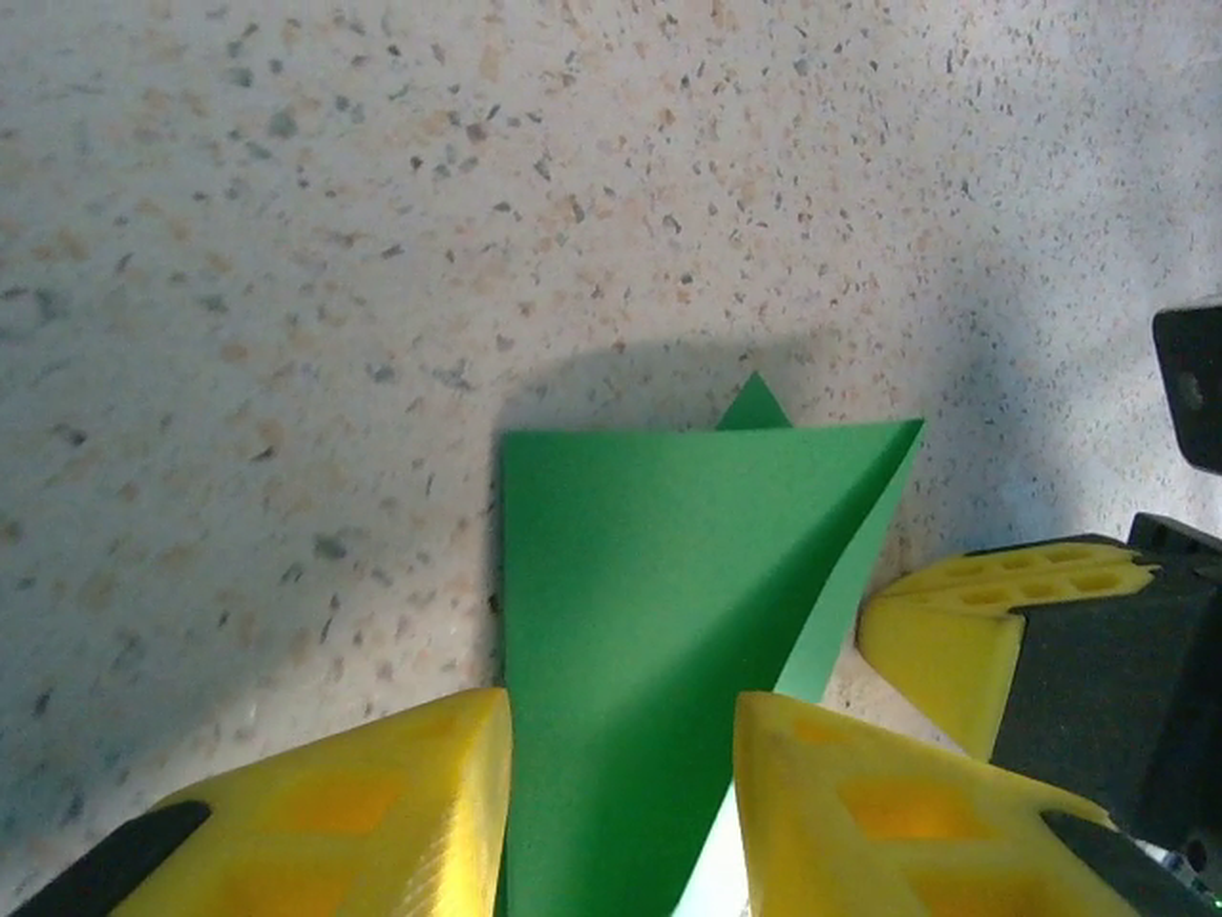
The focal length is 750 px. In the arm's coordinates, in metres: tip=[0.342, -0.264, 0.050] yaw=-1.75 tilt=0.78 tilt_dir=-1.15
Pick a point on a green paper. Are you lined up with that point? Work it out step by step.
Green paper: pixel (673, 554)
Where the gripper would land if lowered vertically: (476, 653)
Gap right in the picture: about 0.029 m
Gap up in the picture: about 0.015 m
Picture right, in the arm's axes = (cos(yaw), sin(yaw)) = (cos(-1.75), sin(-1.75)) = (-0.178, -0.984)
Picture up, in the arm's axes = (-sin(yaw), cos(yaw)) = (0.984, -0.178)
Move = gap right * picture right + gap up * picture up = 0.029 * (-0.178, -0.984) + 0.015 * (0.984, -0.178) = (0.010, -0.031) m
New position = tip + move = (0.342, -0.264) + (0.010, -0.031) = (0.352, -0.295) m
Distance to move = sqrt(0.010^2 + (-0.031)^2) = 0.033 m
Lined up (within 0.02 m)? 0.033 >= 0.02, so no
